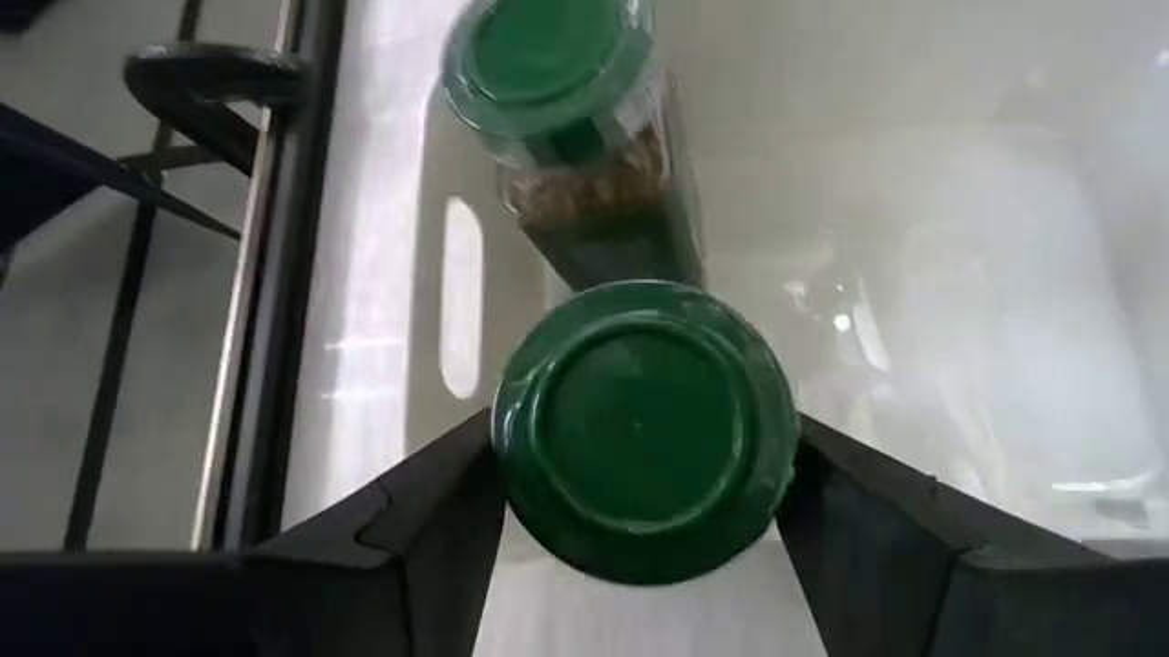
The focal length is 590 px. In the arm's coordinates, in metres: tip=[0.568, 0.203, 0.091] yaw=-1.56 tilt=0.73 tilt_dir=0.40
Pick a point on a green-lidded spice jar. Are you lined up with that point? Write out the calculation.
Green-lidded spice jar: pixel (643, 429)
Spot straight below the gripper: (643, 436)
Offset right in the image ~ 0.007 m
Offset up in the image ~ -0.003 m
Image right, in the arm's axes = (cos(yaw), sin(yaw)) = (cos(-1.56), sin(-1.56)) = (0.011, -1.000)
Image up, in the arm's axes = (-sin(yaw), cos(yaw)) = (1.000, 0.011)
Move = offset right * image right + offset up * image up = 0.007 * (0.011, -1.000) + (-0.003) * (1.000, 0.011) = (-0.003, -0.007) m
New position = tip + move = (0.568, 0.203) + (-0.003, -0.007) = (0.565, 0.196) m
Distance to move = sqrt((-0.003)**2 + (-0.007)**2) = 0.008 m
Lined up (within 0.02 m)? 0.008 < 0.02, so yes
